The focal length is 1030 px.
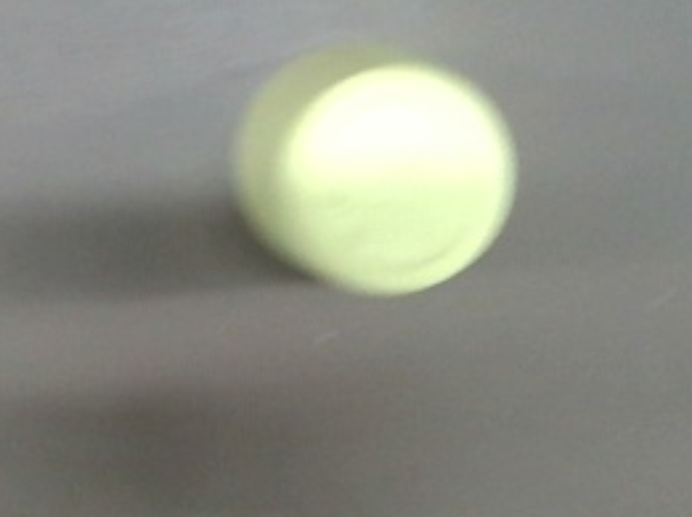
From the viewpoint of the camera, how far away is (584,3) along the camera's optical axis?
0.338m

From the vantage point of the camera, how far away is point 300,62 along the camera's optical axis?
0.330 m

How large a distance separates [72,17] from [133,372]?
4.66 inches

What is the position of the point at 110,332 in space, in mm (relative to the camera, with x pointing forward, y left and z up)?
(335, 79, -25)

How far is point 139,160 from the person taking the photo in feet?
1.076

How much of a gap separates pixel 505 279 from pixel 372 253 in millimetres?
102

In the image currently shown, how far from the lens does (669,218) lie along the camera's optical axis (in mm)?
353

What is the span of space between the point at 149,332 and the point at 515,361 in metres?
0.122

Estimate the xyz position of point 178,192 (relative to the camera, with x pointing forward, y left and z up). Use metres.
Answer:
(0.331, 0.055, 0.022)

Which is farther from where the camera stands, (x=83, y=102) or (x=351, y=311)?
(x=351, y=311)

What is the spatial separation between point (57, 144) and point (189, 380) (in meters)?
0.090

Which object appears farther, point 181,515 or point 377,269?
point 181,515

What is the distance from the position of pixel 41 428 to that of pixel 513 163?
0.179 metres

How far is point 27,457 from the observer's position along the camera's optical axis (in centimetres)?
33.8

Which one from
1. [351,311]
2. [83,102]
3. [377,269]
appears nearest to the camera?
[377,269]

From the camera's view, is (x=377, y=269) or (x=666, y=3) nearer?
(x=377, y=269)

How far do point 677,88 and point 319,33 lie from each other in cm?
11.7

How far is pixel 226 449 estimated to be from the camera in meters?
0.346

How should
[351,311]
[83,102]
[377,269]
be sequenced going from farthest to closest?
[351,311], [83,102], [377,269]

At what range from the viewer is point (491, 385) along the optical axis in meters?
0.354

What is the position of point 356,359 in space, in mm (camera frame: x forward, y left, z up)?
(347, -3, -33)

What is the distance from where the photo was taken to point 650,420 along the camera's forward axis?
1.189ft

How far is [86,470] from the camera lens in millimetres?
342
